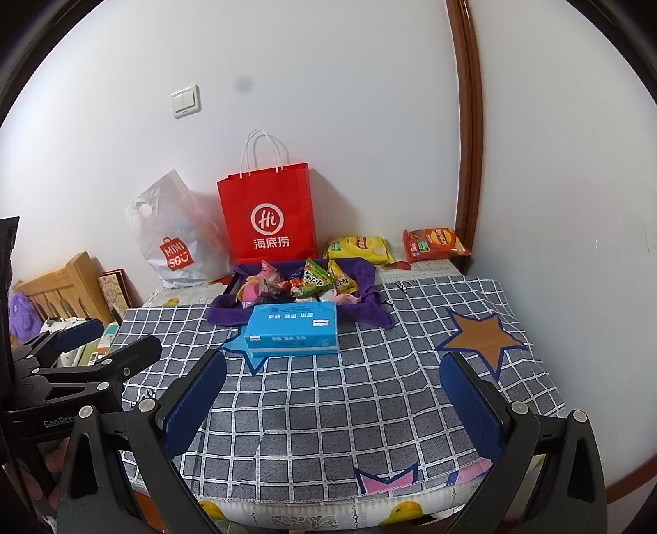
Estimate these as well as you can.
<question>What distance is the point at 493,278 from the camera at? (Unit: millimeters) Format: JSON</question>
<answer>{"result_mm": 624}</answer>
<question>What's the spatial distance between the point at 151,168 and the point at 211,288? (Unit: millimeters) Format: JSON</question>
<answer>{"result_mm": 442}</answer>
<question>Does the point at 502,324 appear deeper in the image than the point at 211,288? Format: JSON</question>
<answer>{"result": false}</answer>
<question>From this vantage point, how far off is the point at 299,158? (Unit: millimeters) Format: JSON</question>
<answer>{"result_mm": 626}</answer>
<question>Give me the depth of the point at 201,181. (Unit: millimeters) Format: JSON</question>
<answer>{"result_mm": 628}</answer>
<question>Check whether the distance from the camera to the point at 328,114 exceeds 710 mm. Format: JSON</question>
<answer>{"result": false}</answer>
<question>Report the point-to-point distance between the point at 502,324 and the point at 493,278. (Unit: millimeters) Format: JSON</question>
<answer>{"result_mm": 233}</answer>
<question>Say the depth of the point at 151,168. (Unit: millimeters) Format: JSON</question>
<answer>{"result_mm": 576}</answer>
